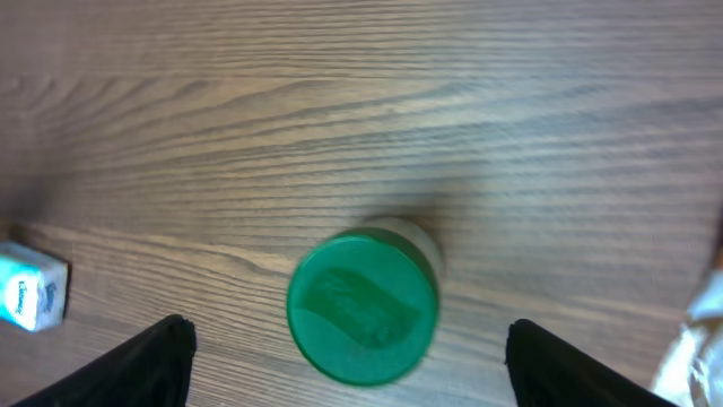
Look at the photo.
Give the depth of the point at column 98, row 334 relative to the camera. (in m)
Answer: approximately 0.296 m
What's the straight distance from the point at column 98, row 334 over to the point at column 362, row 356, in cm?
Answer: approximately 26.7 cm
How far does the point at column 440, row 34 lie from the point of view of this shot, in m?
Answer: approximately 0.223 m
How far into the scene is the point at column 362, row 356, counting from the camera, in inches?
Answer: approximately 5.6 in
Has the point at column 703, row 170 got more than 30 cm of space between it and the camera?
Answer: no
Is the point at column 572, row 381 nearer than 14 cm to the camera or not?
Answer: yes
